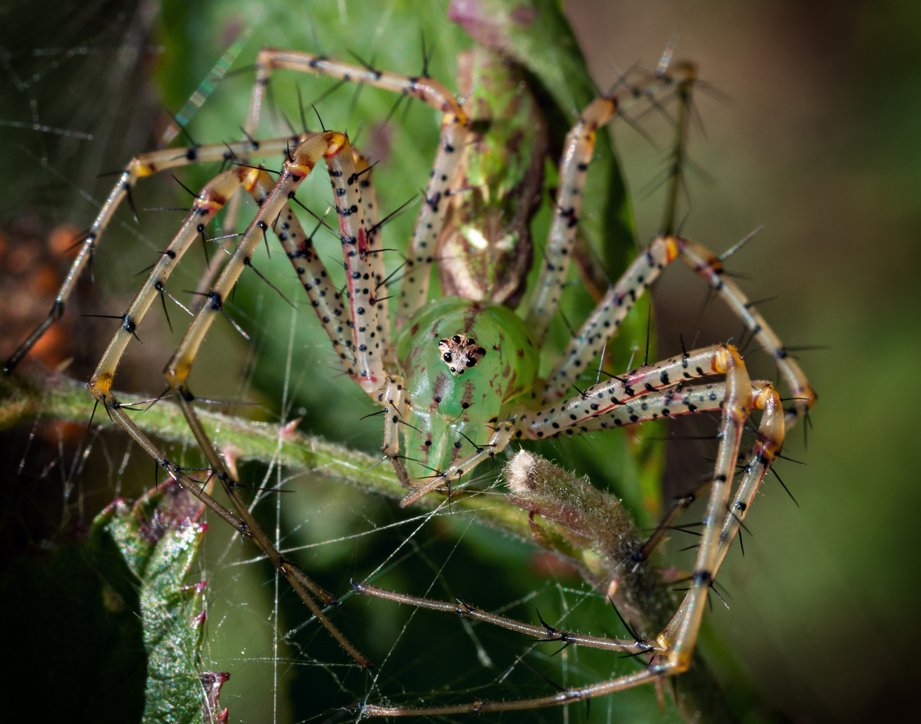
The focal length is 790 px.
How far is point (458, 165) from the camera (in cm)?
3.9
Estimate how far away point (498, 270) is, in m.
0.039
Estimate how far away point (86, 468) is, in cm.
3.7
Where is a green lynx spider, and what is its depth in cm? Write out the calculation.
Position in the image: (465, 331)
Endpoints: (128, 165), (763, 474)
Span in the image = √((763 - 128)² + (474 - 165)²) = 706 px
Actual span ≈ 3.0 cm
Depth = focal length × actual span / span in the image = 790 × 3.0 / 706 = 3.4 cm
